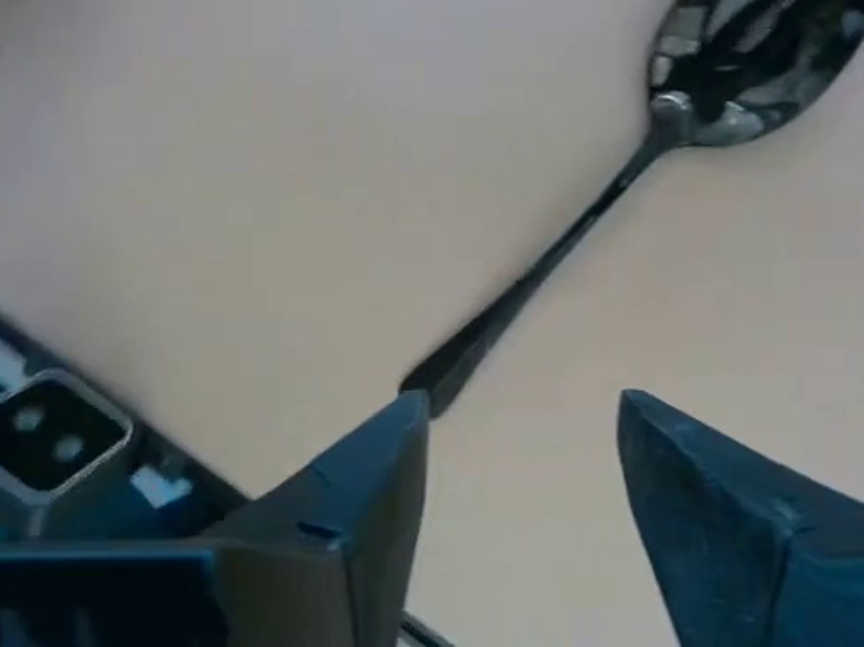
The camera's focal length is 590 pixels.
TCP lateral offset to the spoon at (702, 111):
Right 4 centimeters.
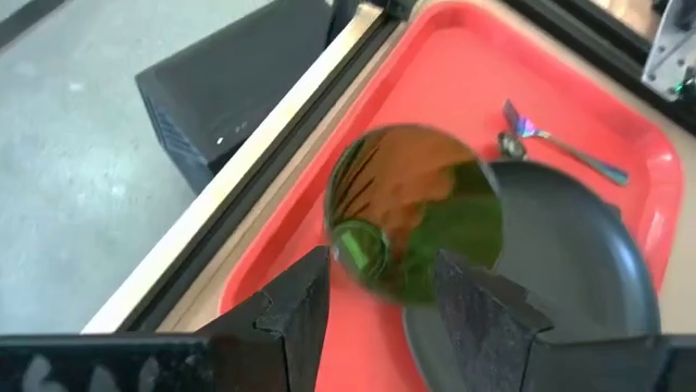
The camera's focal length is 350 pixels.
TCP lateral offset to the spoon at (518, 146):
Right 16 centimeters.
